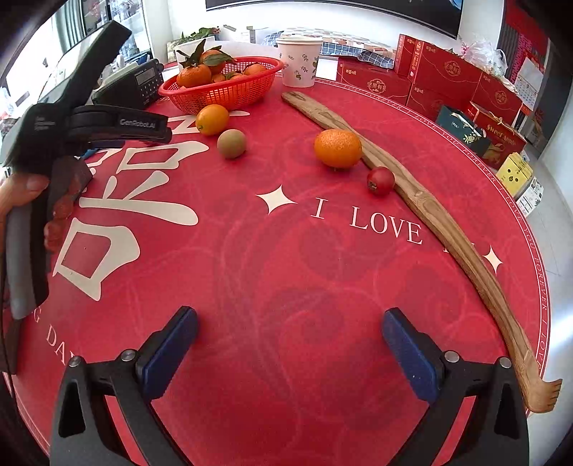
- What's the straight distance from point 431,263 over to the stick seen at 448,229 (cm)? Format: JSON
- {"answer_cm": 3.2}
- which one closer to camera, point 143,198 or point 393,413? Format: JSON
- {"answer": "point 393,413"}
- From the camera, how far is the stick seen at 448,229 (cm)? Format: JSON
- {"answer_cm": 13.1}
- I need to know: is point 431,263 nearer the camera than point 295,153 is? Format: JSON
- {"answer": true}
- Depth of point 451,216 from the viewer (cm)? Format: JSON
- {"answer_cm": 13.9}
- Tell me the distance from the viewpoint to point 355,378. Answer in cm. Format: JSON
- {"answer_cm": 9.4}
- Please compute the straight-line distance between point 451,216 and point 143,198. Answer in cm. Format: JSON
- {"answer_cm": 25.5}
- Point 312,304 is how far from the camera (cm)? Format: JSON
- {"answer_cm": 11.5}
